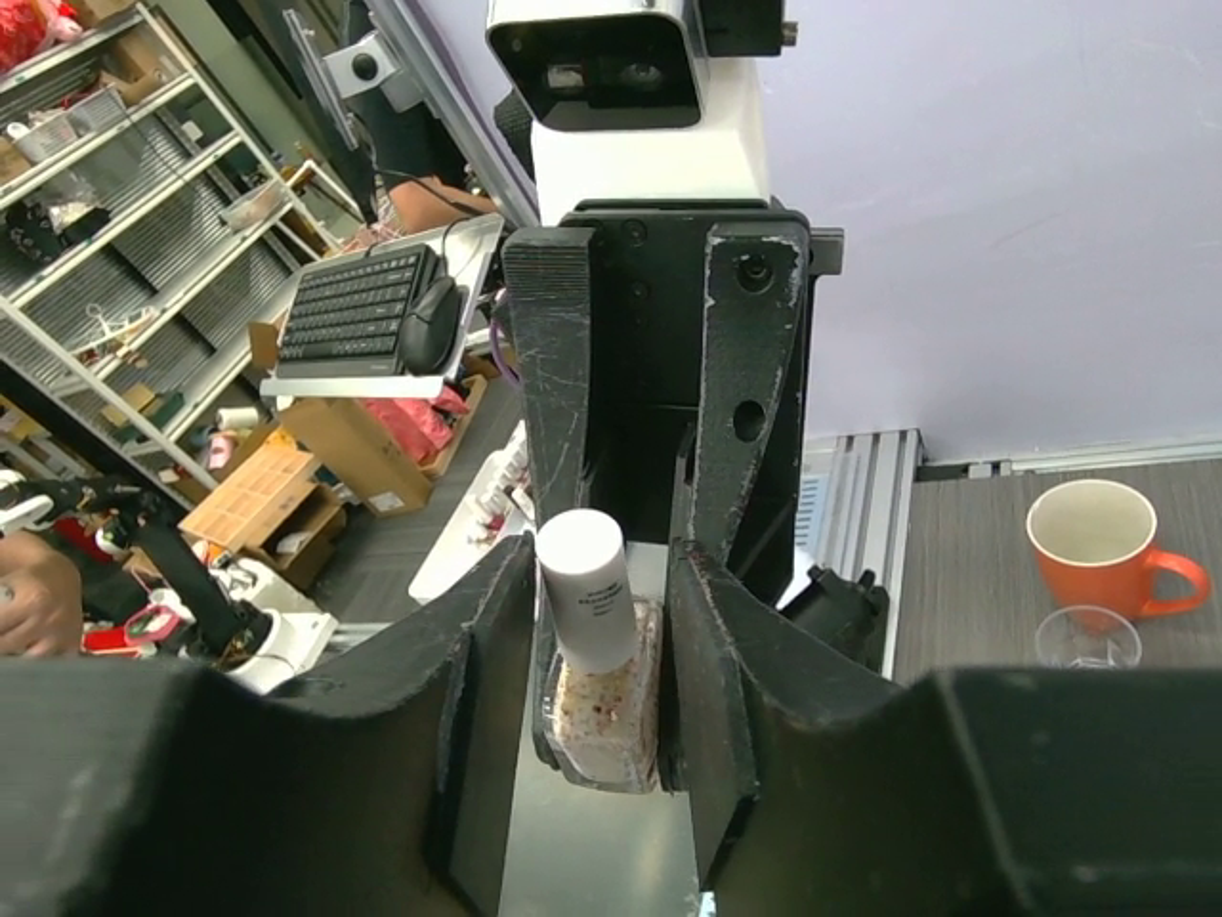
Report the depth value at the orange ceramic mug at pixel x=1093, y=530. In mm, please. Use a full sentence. The orange ceramic mug at pixel x=1093, y=530 is at a depth of 567 millimeters.
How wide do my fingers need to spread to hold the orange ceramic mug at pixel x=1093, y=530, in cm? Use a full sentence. From the image, the width of the orange ceramic mug at pixel x=1093, y=530 is estimated at 11.8 centimeters.
